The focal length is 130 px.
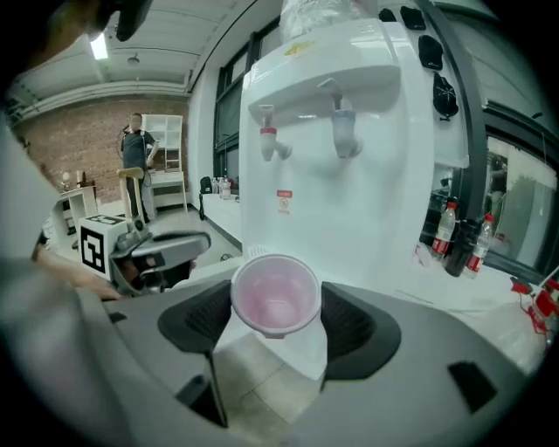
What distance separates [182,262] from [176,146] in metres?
3.039

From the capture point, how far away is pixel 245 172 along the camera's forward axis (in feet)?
0.791

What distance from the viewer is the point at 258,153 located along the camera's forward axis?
23.8cm

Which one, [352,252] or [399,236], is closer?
[399,236]

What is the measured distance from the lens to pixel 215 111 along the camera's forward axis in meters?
1.607

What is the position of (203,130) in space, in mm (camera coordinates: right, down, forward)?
(-1133, -1352, 1611)

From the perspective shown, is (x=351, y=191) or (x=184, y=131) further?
(x=184, y=131)

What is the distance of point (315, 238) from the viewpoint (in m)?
0.205

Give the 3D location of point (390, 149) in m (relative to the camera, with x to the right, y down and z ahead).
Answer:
(0.126, -0.079, 0.112)

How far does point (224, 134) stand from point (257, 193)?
1.839 meters

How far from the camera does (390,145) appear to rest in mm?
111

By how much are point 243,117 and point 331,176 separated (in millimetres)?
205

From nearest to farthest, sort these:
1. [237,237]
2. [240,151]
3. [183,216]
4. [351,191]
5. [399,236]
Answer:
[399,236]
[351,191]
[240,151]
[237,237]
[183,216]

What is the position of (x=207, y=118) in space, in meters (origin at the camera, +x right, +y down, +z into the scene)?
(-1.094, -1.557, 1.576)

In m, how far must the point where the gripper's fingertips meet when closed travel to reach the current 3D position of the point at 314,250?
0.123

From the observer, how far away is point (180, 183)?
2029 mm

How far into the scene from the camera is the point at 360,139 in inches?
5.25

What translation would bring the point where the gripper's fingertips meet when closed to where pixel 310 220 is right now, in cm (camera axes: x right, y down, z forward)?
(5.7, -5.2, 9.9)

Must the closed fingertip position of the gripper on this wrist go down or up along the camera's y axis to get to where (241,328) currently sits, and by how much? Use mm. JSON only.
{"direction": "down", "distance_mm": 363}

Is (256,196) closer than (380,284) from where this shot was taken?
No

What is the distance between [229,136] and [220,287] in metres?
1.834

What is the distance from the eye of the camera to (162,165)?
6.327 ft

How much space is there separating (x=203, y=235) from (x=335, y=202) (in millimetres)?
189

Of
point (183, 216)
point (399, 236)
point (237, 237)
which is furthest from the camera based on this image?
point (183, 216)

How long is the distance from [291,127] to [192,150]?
2487 millimetres

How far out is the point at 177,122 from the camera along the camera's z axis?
6.100ft

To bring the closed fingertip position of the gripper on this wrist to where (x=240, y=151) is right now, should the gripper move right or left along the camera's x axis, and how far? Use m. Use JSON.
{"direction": "left", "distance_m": 0.069}
